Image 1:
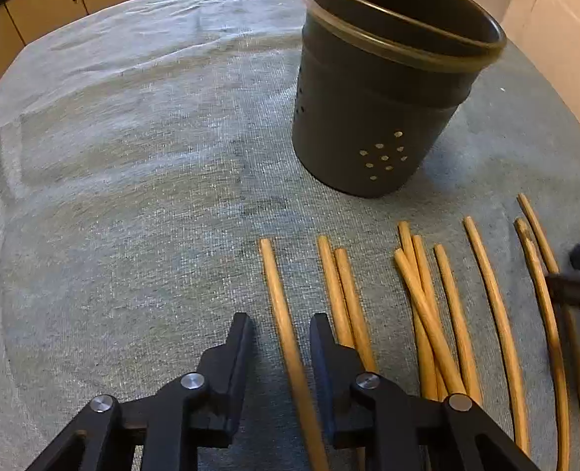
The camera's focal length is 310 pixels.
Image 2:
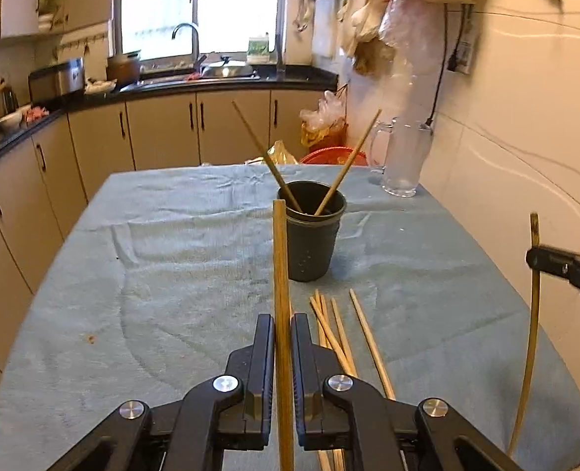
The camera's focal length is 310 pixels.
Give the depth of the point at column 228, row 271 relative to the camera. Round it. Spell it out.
thirty-eight centimetres
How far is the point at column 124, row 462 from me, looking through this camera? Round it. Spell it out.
four centimetres
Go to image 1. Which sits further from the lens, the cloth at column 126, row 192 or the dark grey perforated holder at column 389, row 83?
the cloth
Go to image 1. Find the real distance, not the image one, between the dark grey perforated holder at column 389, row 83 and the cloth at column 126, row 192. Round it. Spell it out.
fourteen centimetres
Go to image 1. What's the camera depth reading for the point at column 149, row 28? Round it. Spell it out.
twenty-three centimetres
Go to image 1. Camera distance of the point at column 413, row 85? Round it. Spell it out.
nine centimetres
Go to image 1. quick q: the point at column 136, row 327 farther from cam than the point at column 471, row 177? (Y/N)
N
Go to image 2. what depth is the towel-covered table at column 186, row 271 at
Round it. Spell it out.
thirty-eight centimetres
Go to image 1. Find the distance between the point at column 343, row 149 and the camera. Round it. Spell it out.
thirteen centimetres
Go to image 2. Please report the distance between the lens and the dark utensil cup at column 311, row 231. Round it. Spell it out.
thirty-three centimetres
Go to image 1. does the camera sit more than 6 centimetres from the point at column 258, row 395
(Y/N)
Y
